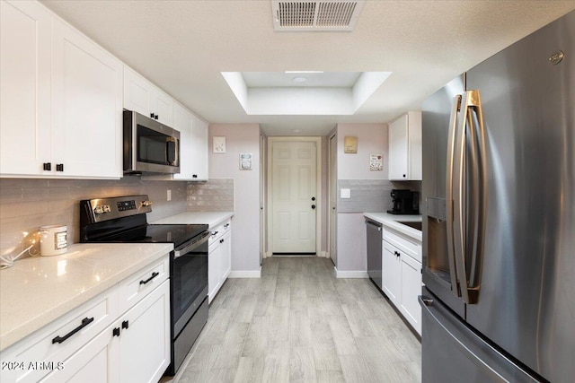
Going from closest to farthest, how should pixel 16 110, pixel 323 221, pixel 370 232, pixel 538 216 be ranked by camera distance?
pixel 538 216 → pixel 16 110 → pixel 370 232 → pixel 323 221

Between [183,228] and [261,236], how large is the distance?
217 centimetres

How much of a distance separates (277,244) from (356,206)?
1.73 metres

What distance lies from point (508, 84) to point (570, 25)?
0.19 m

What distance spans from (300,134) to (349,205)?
1582 millimetres

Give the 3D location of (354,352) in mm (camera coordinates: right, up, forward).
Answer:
(528, -1276, 2070)

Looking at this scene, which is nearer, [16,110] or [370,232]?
[16,110]

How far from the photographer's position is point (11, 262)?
1.29 meters

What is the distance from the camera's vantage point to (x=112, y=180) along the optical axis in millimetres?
2158

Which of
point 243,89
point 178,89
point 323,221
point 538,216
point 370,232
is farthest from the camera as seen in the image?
point 323,221

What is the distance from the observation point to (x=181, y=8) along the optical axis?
1.26 metres

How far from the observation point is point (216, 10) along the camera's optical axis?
1.27 meters

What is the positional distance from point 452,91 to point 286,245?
397cm

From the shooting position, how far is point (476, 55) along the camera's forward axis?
172cm

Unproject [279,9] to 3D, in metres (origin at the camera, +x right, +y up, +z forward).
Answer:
(-0.04, 0.89, 1.28)

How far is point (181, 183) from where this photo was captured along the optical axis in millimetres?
3521

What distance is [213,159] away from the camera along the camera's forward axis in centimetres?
371

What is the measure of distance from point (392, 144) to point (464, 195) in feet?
9.02

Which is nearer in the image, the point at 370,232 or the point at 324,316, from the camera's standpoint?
the point at 324,316

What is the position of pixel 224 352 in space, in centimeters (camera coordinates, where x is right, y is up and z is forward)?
(-50, -128, 208)

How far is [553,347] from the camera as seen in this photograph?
72cm

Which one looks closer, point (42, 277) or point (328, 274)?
point (42, 277)

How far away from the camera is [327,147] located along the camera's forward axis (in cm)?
464
